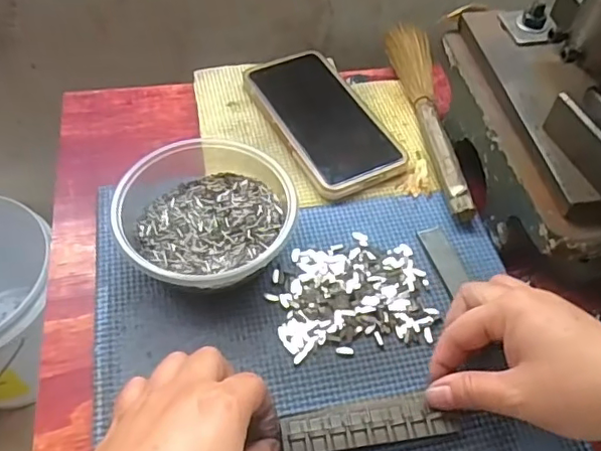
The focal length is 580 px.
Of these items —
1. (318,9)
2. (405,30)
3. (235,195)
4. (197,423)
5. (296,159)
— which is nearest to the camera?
(197,423)

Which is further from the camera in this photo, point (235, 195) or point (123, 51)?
point (123, 51)

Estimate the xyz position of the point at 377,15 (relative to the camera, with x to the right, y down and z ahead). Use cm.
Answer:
(8.7, -24.0, 65.9)

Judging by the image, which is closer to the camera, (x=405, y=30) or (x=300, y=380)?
(x=300, y=380)

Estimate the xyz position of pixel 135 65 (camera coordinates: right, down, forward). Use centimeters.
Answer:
(-20.0, -19.3, 69.6)

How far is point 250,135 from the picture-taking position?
472 millimetres

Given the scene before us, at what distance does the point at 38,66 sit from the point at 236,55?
249mm

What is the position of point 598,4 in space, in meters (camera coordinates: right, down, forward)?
(0.172, -0.128, 0.332)

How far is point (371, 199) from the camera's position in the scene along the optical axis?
43.6 cm

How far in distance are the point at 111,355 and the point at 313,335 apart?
12.4 cm

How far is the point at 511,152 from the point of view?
378 millimetres

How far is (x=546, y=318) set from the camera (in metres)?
0.285

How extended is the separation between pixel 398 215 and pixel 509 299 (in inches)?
5.42

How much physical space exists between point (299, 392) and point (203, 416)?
0.098m

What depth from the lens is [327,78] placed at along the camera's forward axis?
50.5 cm

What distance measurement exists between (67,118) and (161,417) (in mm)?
315

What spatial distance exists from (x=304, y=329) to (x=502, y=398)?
123 mm

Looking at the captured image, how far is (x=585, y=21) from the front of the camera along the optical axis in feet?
1.128

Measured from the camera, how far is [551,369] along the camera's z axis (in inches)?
10.74

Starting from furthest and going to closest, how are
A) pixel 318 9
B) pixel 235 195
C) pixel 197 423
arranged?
pixel 318 9 → pixel 235 195 → pixel 197 423

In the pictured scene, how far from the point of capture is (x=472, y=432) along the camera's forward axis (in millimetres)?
329

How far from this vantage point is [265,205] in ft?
1.261

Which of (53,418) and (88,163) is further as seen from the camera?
(88,163)
